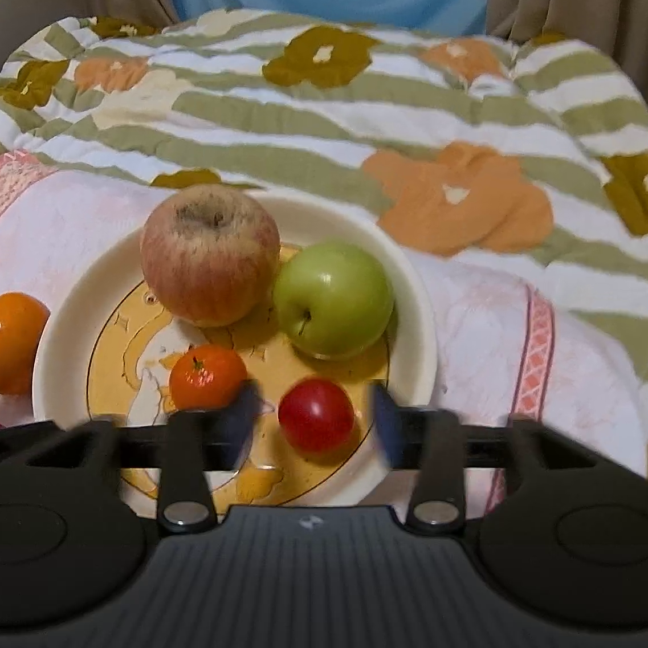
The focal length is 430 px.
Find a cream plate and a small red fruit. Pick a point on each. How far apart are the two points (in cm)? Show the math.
Cream plate: at (63, 337), depth ≈ 20.4 cm
Small red fruit: at (316, 413), depth ≈ 16.0 cm
Gap across the image ≈ 13.9 cm
Depth gap = 20.4 - 16.0 = 4.4 cm
Straight-line distance = sqrt(gap across the image^2 + depth gap^2) = sqrt(13.9^2 + 4.4^2) = 14.6 cm
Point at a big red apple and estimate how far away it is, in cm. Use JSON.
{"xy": [208, 254], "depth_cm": 18.1}
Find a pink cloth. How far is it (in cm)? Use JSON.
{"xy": [86, 211], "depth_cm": 31.6}
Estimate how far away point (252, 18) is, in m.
0.99
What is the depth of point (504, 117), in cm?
61.1
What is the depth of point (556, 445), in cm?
7.4
